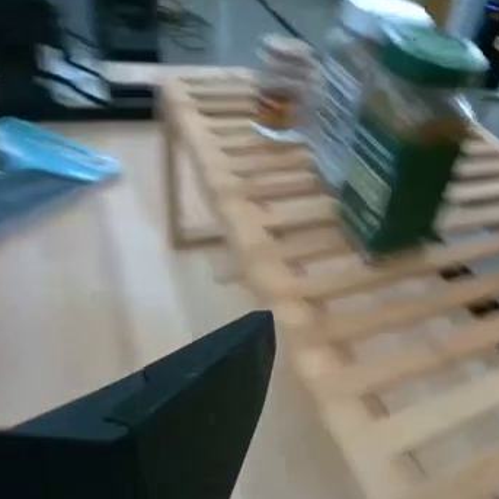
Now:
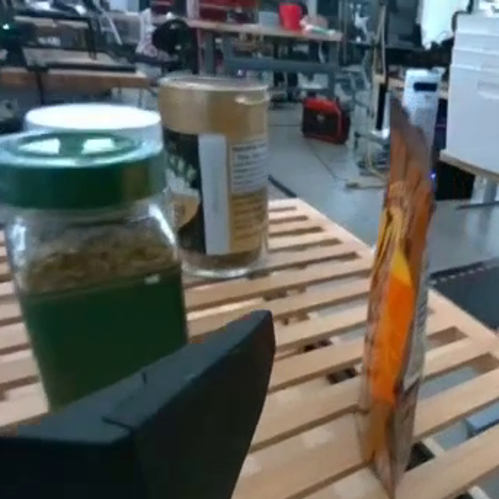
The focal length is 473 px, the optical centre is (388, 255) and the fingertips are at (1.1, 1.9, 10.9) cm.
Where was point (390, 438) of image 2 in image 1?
out of view
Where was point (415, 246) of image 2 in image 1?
out of view
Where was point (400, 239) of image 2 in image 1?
out of view
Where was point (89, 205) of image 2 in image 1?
[431, 84]
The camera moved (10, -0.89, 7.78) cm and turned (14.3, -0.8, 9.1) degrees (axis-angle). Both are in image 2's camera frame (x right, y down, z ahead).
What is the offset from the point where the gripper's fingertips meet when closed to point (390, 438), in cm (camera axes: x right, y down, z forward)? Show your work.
Match in image 1: out of view, so can't triangulate
Depth ≈ 15.1 cm
Right of the camera = (x - centre x) × depth / focal length = (390 - 388) × 15.1 / 473 = 0.1 cm
Down from the camera = (y - centre y) × depth / focal length = (438 - 255) × 15.1 / 473 = 5.8 cm
From the fingertips = (right, down, depth) - fingertips = (0.1, 5.8, 15.1) - (1.1, 1.9, 10.9) = (-1.0, 3.9, 4.2) cm
Would closing now pinch that exact spot? no
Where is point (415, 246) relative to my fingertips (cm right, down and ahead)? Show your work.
Match in image 1: out of view, so can't triangulate
Depth ≈ 12.4 cm
Right of the camera = (x - centre x) × depth / focal length = (415 - 388) × 12.4 / 473 = 0.7 cm
Down from the camera = (y - centre y) × depth / focal length = (246 - 255) × 12.4 / 473 = -0.2 cm
From the fingertips = (right, down, depth) - fingertips = (0.7, -0.2, 12.4) - (1.1, 1.9, 10.9) = (-0.4, -2.1, 1.5) cm
Would closing now pinch that exact spot? no
